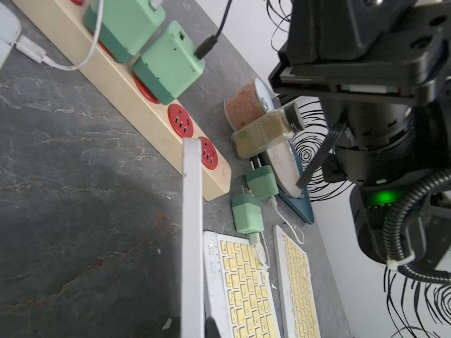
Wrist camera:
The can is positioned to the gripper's right.
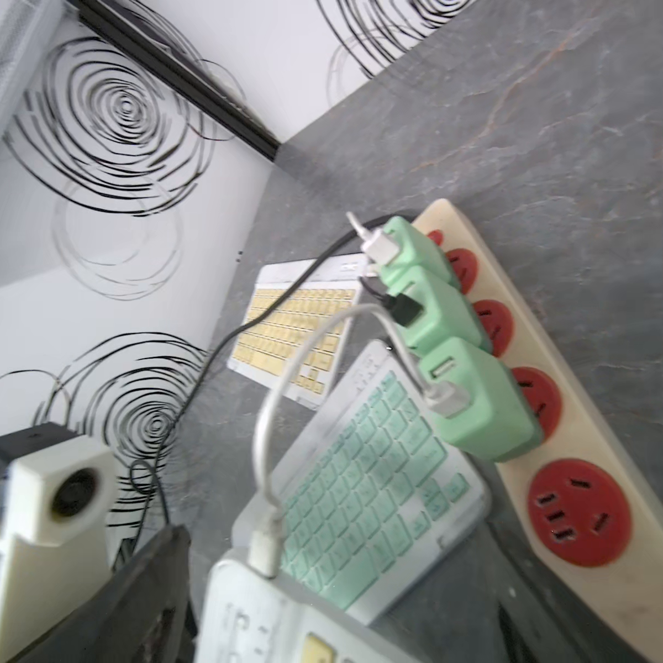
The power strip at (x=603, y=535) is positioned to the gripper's right.
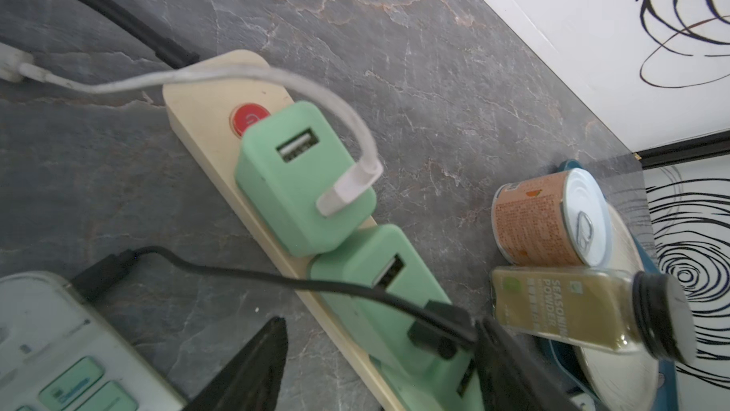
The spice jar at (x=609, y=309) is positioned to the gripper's right.
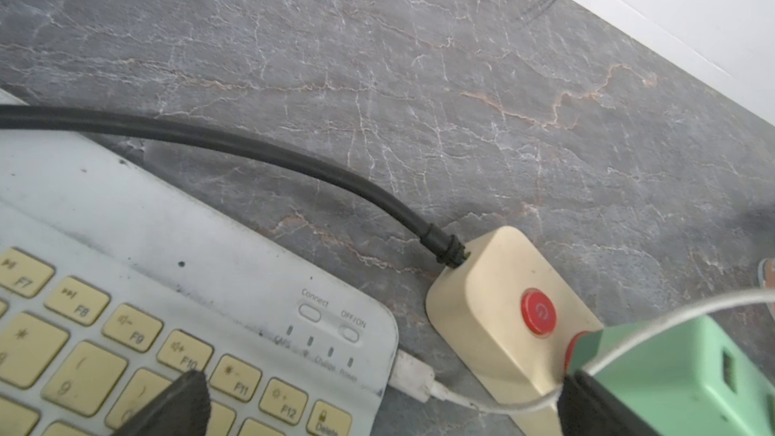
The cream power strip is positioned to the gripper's right.
